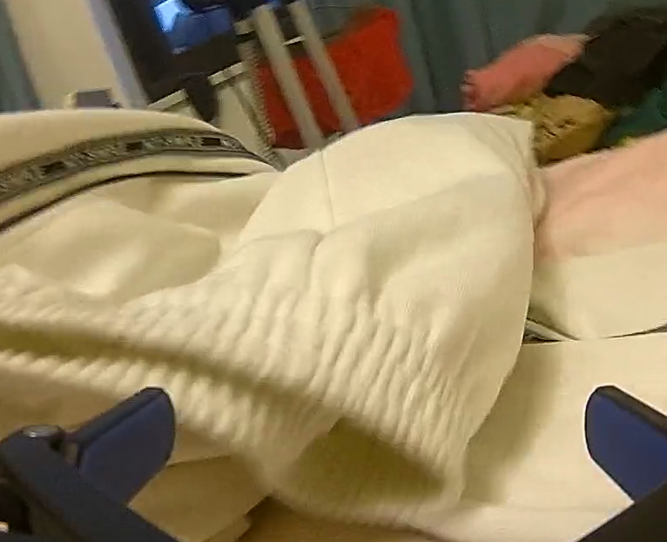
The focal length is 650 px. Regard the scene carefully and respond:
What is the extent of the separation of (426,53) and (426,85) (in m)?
0.078

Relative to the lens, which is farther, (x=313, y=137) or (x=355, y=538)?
(x=313, y=137)

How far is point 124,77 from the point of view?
1775mm

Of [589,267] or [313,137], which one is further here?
[313,137]

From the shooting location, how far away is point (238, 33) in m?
1.117

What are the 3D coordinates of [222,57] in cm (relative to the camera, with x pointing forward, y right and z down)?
(169.4, -31.2, -58.2)

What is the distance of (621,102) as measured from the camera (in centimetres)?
107.1

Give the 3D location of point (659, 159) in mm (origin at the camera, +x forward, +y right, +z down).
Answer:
(458, 257, -88)

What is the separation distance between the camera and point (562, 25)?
55.61 inches

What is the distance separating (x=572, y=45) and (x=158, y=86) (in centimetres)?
116.9

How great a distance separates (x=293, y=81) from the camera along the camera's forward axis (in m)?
1.072

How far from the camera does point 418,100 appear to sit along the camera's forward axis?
4.895 feet

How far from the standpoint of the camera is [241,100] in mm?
1695

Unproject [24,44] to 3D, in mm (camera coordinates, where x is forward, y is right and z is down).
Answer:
(1741, -964, -681)

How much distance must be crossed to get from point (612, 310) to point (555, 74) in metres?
1.007

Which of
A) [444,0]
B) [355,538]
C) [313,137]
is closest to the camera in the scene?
[355,538]

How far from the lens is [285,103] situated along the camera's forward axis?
117.0 centimetres

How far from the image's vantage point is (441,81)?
1.509 m

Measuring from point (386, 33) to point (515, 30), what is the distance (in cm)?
46.3

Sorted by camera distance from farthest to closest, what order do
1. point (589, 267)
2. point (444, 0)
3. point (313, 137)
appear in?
point (444, 0) > point (313, 137) > point (589, 267)

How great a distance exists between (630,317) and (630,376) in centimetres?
6.2

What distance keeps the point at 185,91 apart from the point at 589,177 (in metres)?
1.433
